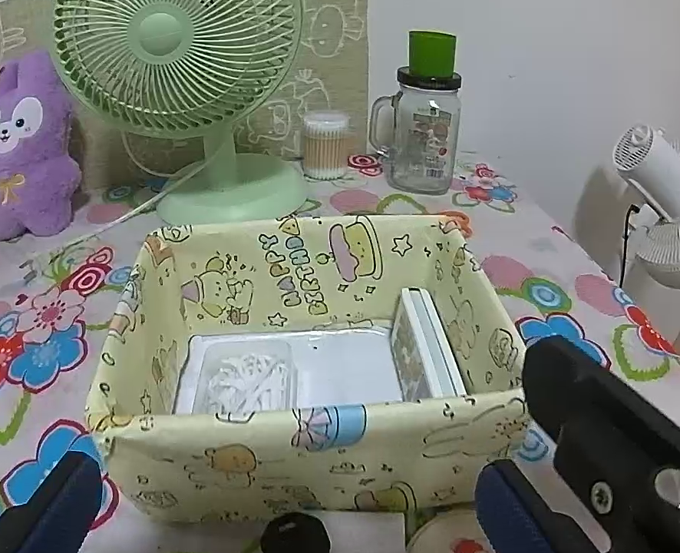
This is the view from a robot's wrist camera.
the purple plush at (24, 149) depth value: 42.2 cm.
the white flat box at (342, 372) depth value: 30.8 cm.
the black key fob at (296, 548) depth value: 18.5 cm.
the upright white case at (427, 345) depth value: 27.2 cm.
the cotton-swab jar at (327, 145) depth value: 54.8 cm.
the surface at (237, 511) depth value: 21.2 cm.
